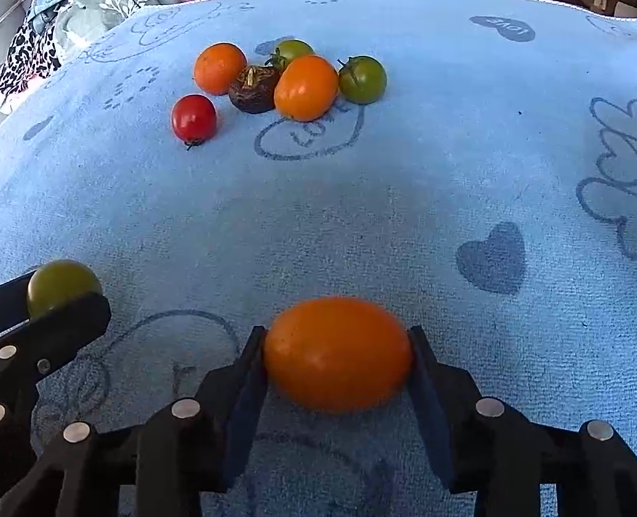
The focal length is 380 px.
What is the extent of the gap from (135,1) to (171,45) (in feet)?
2.529

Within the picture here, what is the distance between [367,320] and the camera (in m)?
0.106

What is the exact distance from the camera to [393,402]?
12.0 cm

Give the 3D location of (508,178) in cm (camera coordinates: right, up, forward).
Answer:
(9.5, 4.0, 17.0)

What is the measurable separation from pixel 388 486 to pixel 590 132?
0.225 m

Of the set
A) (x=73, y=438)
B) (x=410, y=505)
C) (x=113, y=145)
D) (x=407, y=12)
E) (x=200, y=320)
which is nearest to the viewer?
(x=73, y=438)

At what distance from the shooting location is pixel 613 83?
0.683ft

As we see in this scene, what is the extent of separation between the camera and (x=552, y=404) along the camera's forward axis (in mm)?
108

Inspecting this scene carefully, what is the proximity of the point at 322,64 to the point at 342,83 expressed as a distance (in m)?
0.018

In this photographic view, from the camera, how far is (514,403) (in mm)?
112

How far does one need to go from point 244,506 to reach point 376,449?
49 millimetres

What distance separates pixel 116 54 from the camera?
34.3 cm

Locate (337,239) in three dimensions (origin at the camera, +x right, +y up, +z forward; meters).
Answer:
(0.008, 0.008, 0.163)

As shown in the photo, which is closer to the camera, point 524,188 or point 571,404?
point 571,404

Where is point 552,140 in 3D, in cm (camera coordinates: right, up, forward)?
(13.5, 6.7, 18.1)

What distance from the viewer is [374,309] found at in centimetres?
11.0

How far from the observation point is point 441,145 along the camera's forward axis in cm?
18.9

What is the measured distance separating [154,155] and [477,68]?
0.232 m

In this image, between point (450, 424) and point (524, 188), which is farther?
point (524, 188)

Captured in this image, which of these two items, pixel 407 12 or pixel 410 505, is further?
pixel 407 12

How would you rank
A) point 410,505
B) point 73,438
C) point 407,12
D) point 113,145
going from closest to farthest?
point 73,438 → point 410,505 → point 113,145 → point 407,12

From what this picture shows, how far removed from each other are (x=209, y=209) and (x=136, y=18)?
0.477 m

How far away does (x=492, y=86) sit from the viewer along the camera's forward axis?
0.713ft
